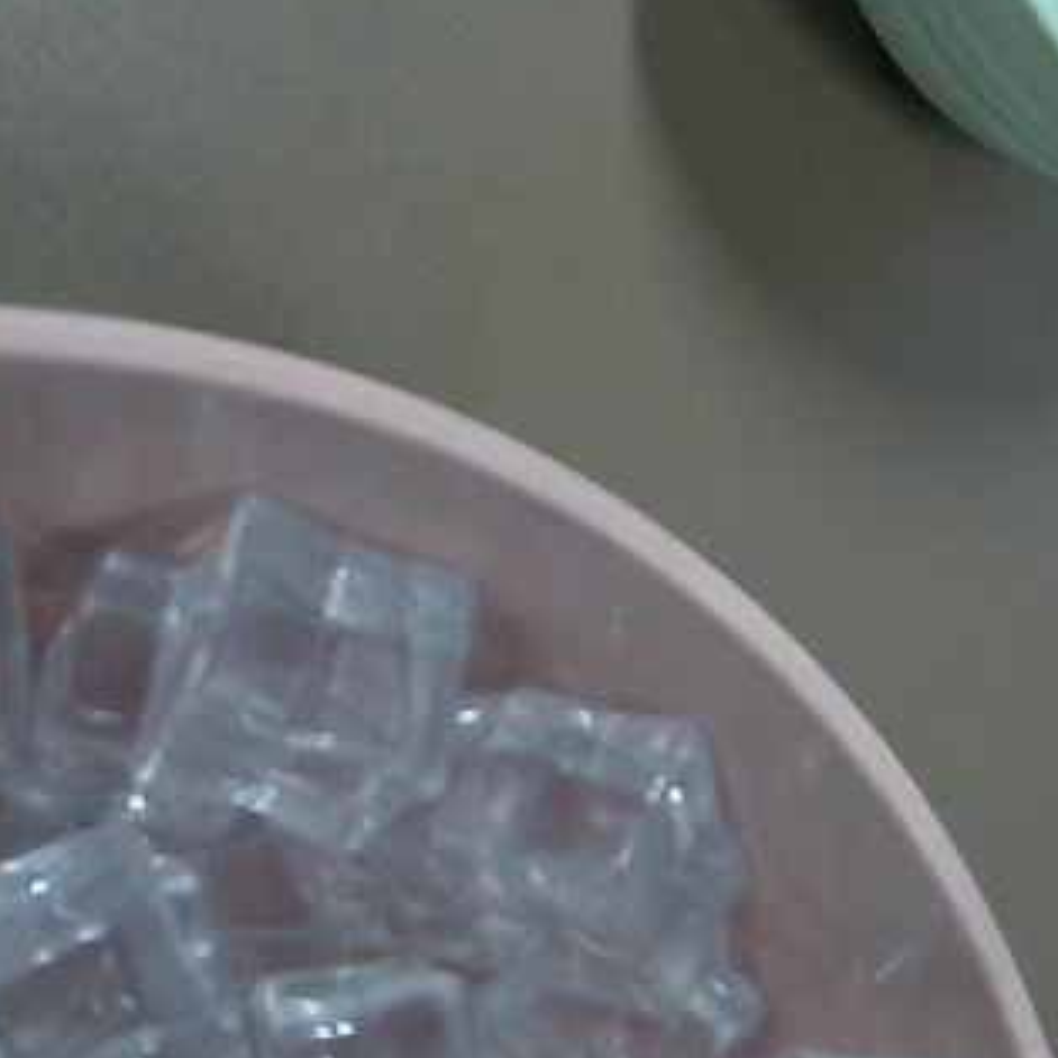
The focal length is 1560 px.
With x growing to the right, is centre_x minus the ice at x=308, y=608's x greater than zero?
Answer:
Yes
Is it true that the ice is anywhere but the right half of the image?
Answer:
Yes
